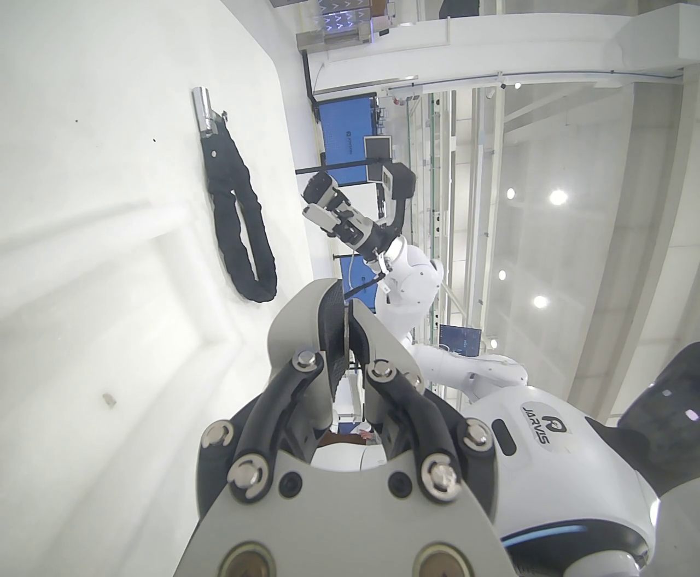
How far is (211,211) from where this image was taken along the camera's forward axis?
0.333 metres

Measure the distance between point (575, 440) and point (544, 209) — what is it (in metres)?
4.894

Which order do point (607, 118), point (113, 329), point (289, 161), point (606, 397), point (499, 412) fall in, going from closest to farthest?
point (113, 329), point (499, 412), point (289, 161), point (607, 118), point (606, 397)

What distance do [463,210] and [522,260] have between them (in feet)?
4.651

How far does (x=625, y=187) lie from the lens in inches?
123.47

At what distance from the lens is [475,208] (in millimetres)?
4607

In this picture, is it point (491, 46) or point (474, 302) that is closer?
point (491, 46)

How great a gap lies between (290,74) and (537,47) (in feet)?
10.124

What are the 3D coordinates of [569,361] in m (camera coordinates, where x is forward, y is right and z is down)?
(4.137, 3.689, 1.023)

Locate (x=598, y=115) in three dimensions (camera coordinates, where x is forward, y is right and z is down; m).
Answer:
(3.139, 3.371, -2.471)

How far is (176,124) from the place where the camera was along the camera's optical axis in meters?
0.277

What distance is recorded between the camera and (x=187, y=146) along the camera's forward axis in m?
0.294

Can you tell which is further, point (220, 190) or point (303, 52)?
point (303, 52)

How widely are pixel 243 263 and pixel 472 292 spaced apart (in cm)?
548.1

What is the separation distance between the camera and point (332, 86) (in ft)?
12.097

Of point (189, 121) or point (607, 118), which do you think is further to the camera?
point (607, 118)

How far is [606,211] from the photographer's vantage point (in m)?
3.320

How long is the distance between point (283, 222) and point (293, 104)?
11.217 feet

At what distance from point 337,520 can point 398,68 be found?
475.1 centimetres

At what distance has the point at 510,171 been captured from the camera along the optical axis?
438.0 cm

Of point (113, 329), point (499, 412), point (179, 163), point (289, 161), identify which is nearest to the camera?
point (113, 329)

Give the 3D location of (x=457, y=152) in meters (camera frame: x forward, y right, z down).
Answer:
(4.650, 2.041, -2.685)

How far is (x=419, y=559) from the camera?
0.151 ft
